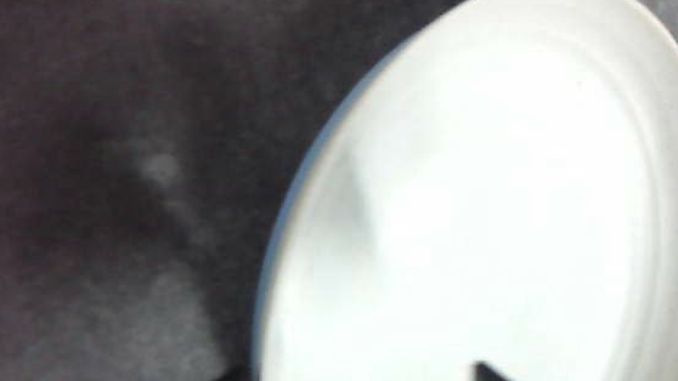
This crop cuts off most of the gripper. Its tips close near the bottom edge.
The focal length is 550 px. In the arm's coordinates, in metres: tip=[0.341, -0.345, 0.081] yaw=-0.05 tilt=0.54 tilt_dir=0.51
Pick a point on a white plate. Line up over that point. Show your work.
White plate: pixel (507, 203)
Where the gripper would land: (313, 346)
Error right in the picture ~ 0.073 m
Error up in the picture ~ 0.039 m
Picture right, in the arm's axes = (cos(yaw), sin(yaw)) = (cos(-0.05), sin(-0.05)) = (0.999, -0.050)
Picture up, in the arm's axes = (-sin(yaw), cos(yaw)) = (0.050, 0.999)
Move = error right * picture right + error up * picture up = 0.073 * (0.999, -0.050) + 0.039 * (0.050, 0.999) = (0.075, 0.035) m
Goal = tip + move = (0.341, -0.345) + (0.075, 0.035) = (0.416, -0.310) m
Distance to move = sqrt(0.075**2 + 0.035**2) = 0.083 m
Lined up before moving (within 0.02 m)? 0.083 >= 0.02, so no
